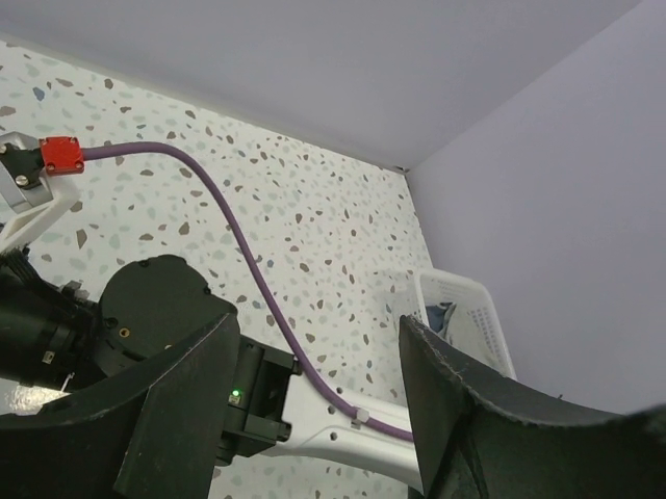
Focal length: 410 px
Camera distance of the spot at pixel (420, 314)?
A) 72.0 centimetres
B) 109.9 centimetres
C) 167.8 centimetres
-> A
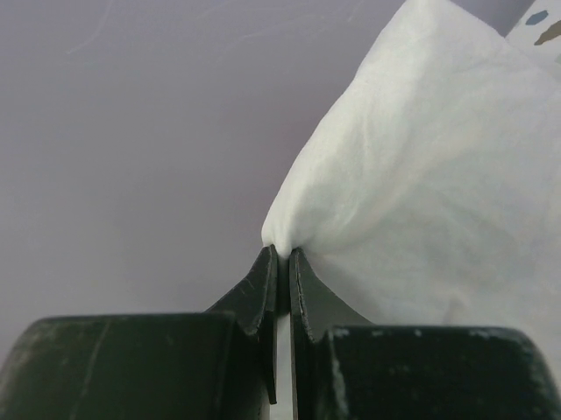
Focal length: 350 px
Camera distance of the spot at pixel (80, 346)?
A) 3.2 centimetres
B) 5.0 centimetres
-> A
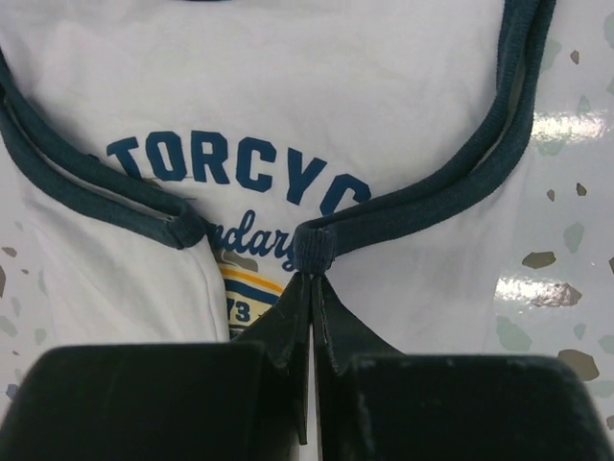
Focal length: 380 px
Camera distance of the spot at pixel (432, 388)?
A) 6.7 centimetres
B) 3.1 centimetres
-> B
